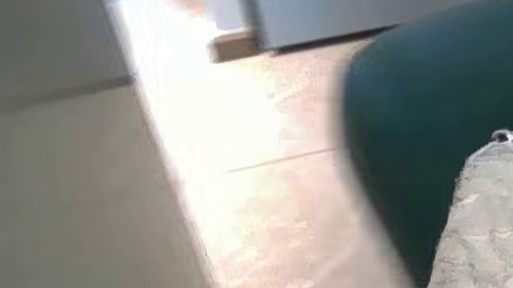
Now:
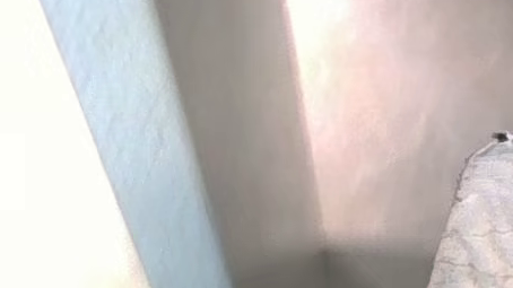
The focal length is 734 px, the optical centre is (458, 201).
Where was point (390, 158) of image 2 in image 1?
[319, 274]
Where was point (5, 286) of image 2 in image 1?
out of view
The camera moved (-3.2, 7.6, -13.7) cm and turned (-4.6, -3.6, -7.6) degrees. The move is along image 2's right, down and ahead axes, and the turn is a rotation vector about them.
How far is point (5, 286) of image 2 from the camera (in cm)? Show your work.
Match in image 1: out of view, so can't triangulate
Depth by eye ~ 107.9 cm
